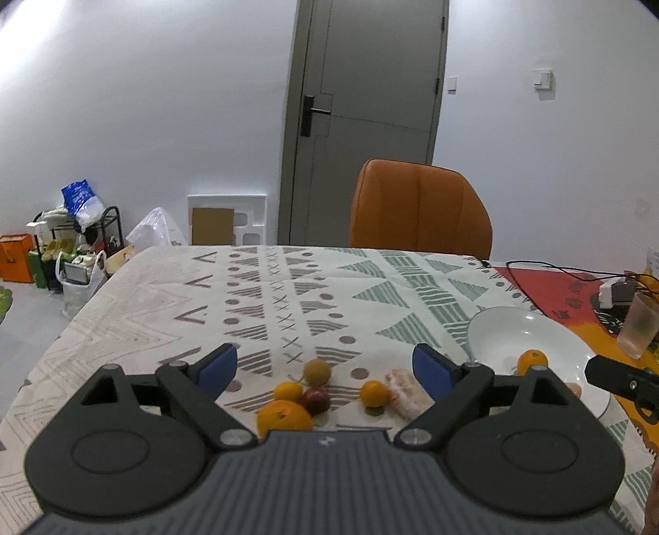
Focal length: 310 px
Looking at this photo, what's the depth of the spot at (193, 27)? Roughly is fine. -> 113 cm
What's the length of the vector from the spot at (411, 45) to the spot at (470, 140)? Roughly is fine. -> 70 cm
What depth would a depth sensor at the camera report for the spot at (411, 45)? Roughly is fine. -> 136 cm
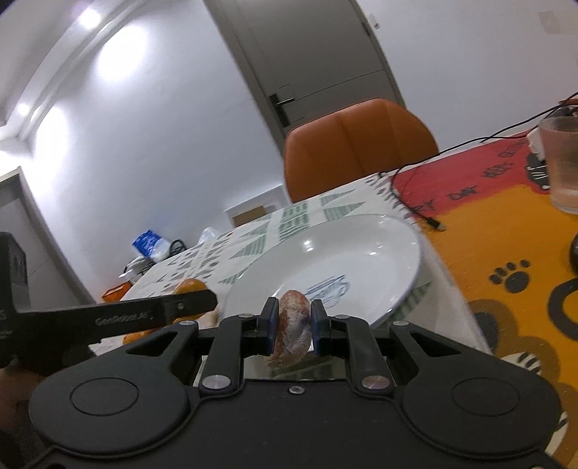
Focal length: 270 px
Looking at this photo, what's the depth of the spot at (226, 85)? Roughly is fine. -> 157 cm
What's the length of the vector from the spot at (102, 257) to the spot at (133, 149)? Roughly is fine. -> 117 cm
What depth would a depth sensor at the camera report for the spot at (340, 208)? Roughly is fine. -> 47 cm
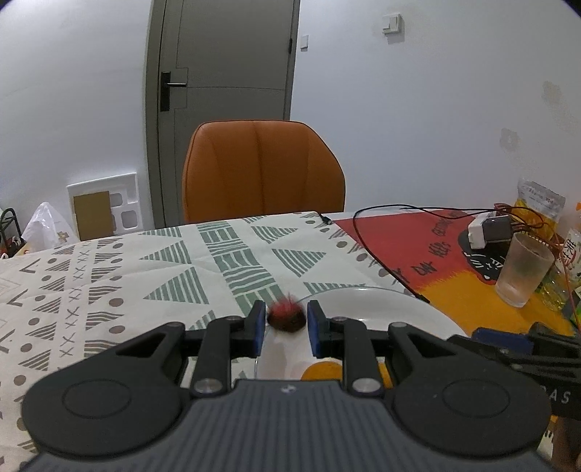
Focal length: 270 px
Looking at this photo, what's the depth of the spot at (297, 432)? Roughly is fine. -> 4 cm
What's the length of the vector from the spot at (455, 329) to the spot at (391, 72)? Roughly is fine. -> 98 cm
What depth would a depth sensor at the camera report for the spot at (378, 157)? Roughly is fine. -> 102 cm
